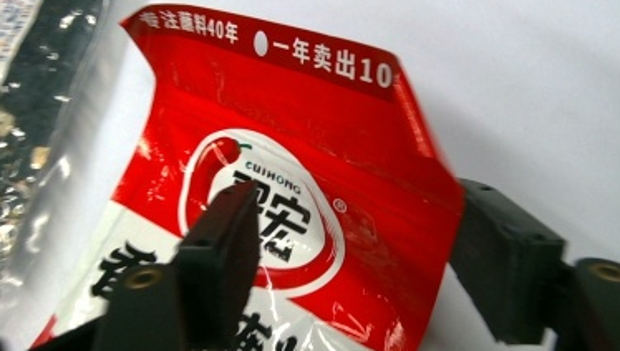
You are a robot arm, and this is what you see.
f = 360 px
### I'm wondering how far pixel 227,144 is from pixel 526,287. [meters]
around 0.127 m

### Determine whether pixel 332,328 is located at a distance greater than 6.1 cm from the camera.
yep

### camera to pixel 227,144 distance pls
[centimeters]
around 16.1 cm

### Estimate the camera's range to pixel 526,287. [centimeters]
around 6.9 cm

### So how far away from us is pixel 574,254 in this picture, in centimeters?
around 12.7 cm

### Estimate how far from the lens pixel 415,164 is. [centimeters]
around 11.3 cm

